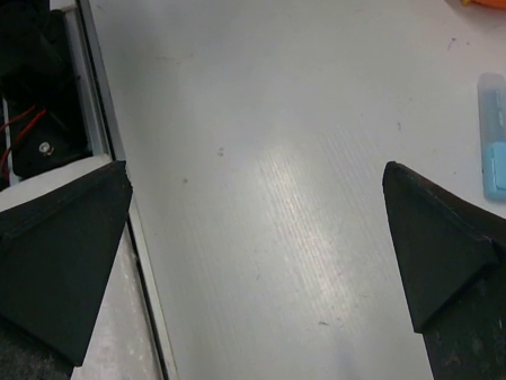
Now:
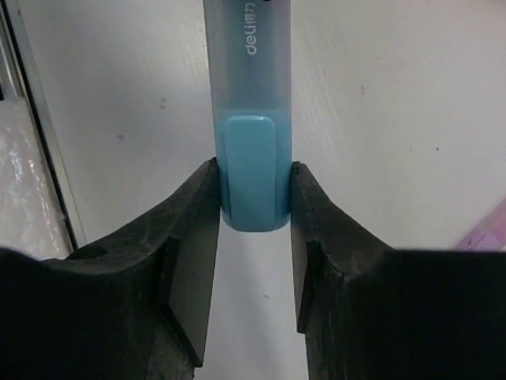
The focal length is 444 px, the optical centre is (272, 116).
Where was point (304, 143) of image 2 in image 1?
[350, 174]
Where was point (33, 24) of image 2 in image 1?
[119, 101]
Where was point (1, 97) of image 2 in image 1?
[91, 154]
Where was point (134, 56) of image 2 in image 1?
[197, 117]
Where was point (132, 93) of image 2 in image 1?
[195, 145]
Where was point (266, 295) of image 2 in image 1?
[324, 322]
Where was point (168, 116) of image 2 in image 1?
[225, 161]
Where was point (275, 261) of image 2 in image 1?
[331, 286]
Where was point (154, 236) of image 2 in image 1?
on the gripper
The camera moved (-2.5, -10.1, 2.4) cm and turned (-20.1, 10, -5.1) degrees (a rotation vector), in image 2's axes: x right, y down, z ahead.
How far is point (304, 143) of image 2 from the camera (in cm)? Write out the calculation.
In image 1: (350, 174)
Lens distortion: small
Without the rotation = (350, 174) rotated by (20.1, -10, 5.1) degrees = (273, 20)
Shift in y = 20 - 143 = -123 px
Pixels from centre = 20 - 116 = -96 px
Depth = (focal length * move down - pixels from centre * move ahead) / shift = (444 * (-10.1) - (-96) * 2.4) / (-123) = (-4484.4 - (-230.4)) / (-123) = -4254 / (-123) = 34.6 cm
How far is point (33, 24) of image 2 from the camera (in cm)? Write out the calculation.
In image 1: (119, 101)
Lens distortion: small
Without the rotation = (119, 101) rotated by (20.1, -10, 5.1) degrees = (17, -93)
Shift in y = -93 - 24 = -117 px
Pixels from centre = -93 - 116 = -209 px
Depth = (focal length * move down - pixels from centre * move ahead) / shift = (444 * (-10.1) - (-209) * 2.4) / (-117) = (-4484.4 - (-501.6)) / (-117) = -3982.8 / (-117) = 34.0 cm
